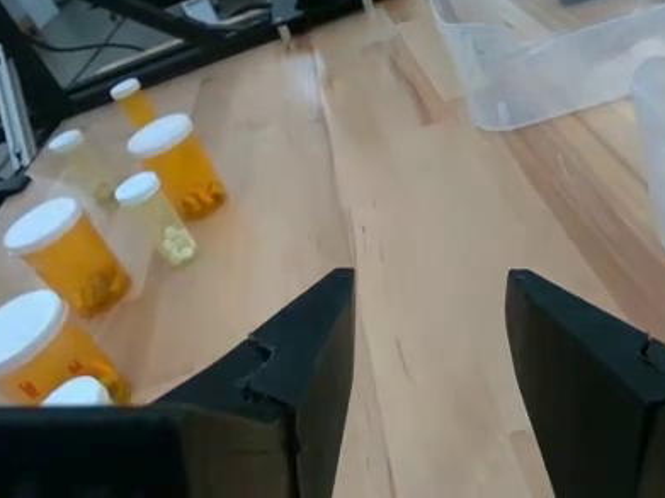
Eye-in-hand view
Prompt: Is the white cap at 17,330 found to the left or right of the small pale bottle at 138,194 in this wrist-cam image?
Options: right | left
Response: left

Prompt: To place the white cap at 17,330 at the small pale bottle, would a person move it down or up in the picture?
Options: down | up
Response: up

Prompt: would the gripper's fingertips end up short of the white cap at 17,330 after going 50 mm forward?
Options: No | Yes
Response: Yes

